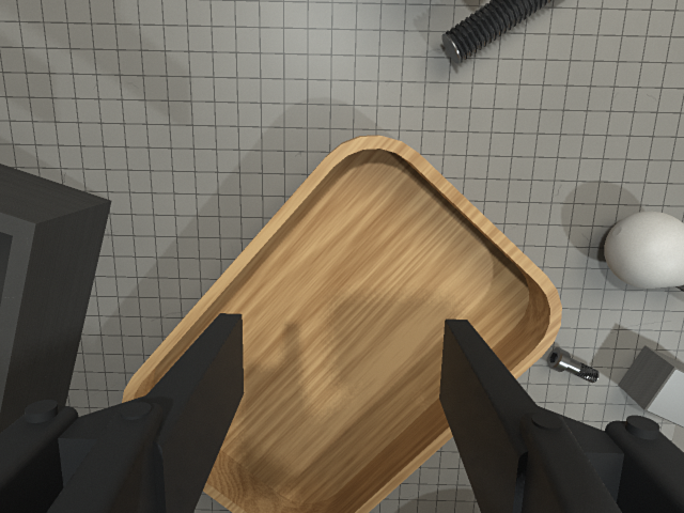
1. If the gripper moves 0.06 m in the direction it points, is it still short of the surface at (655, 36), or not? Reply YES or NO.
YES
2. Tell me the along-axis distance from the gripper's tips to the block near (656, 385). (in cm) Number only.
11.1
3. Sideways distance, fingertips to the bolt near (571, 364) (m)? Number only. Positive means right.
0.124
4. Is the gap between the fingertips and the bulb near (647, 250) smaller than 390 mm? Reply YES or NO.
YES
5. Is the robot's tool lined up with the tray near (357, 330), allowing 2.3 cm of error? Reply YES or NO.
NO
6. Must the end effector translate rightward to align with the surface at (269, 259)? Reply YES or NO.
NO
